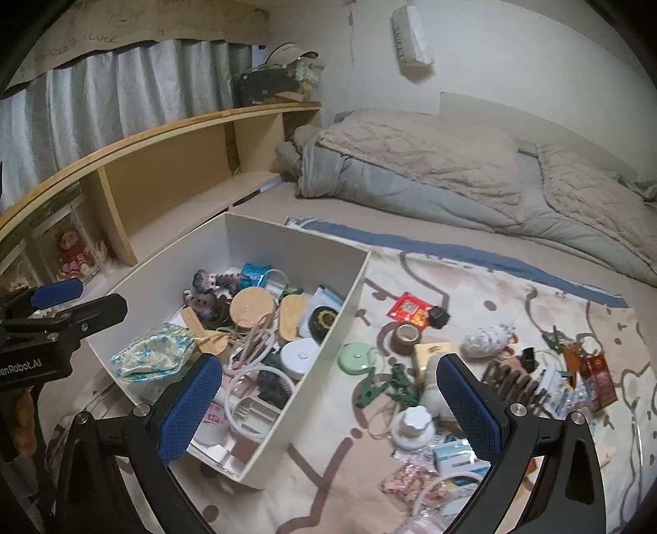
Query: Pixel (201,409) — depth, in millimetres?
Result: The depth is 82 millimetres.
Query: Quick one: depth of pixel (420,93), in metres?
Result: Around 0.807 metres.
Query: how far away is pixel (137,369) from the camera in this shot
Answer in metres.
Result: 0.193 metres or so.
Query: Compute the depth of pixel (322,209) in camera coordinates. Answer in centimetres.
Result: Pixel (322,209) sits about 71.2 centimetres away.
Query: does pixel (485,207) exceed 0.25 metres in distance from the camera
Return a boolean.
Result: true
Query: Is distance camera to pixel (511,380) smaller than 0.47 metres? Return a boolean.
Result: true
